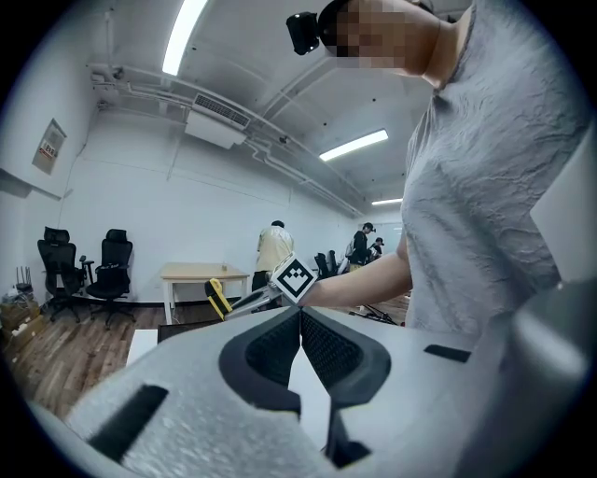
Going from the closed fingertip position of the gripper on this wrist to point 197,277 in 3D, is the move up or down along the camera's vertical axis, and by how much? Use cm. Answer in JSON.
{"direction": "down", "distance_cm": 34.1}

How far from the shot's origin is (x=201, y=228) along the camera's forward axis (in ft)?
6.874

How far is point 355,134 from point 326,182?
177.4 cm

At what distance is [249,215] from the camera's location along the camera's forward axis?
2.711 meters

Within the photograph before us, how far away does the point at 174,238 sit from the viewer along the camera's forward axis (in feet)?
5.861

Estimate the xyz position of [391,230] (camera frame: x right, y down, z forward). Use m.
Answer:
(3.412, -0.405, 4.685)

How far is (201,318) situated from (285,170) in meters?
3.104

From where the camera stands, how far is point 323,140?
280.5 cm

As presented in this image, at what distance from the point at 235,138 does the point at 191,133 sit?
2.487 feet

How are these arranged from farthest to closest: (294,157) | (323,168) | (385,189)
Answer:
1. (385,189)
2. (323,168)
3. (294,157)

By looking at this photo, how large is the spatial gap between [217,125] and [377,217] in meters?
5.710

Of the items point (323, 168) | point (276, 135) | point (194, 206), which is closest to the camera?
point (194, 206)

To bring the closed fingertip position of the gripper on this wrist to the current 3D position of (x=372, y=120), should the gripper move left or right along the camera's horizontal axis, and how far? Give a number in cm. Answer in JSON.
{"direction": "right", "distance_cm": 140.7}

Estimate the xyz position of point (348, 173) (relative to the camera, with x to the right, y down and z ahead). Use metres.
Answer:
(1.557, -2.158, 4.089)

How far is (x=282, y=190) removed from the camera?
10.722ft

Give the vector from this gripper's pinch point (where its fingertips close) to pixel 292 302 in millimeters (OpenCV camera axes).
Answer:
(-20, 55, 124)

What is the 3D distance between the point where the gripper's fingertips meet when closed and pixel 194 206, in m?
2.631

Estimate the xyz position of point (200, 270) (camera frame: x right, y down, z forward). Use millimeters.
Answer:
(-1269, 375, 1566)

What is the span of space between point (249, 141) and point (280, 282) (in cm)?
266.2

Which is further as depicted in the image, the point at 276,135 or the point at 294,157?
the point at 294,157

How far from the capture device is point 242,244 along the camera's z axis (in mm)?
2619

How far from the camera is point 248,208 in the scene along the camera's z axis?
269.2 centimetres

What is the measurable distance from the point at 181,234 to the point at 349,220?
5.605 m

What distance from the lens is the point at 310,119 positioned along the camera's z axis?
7.285 feet

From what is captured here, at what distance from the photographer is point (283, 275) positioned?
238mm

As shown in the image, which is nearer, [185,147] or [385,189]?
[185,147]

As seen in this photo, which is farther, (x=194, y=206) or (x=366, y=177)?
(x=366, y=177)
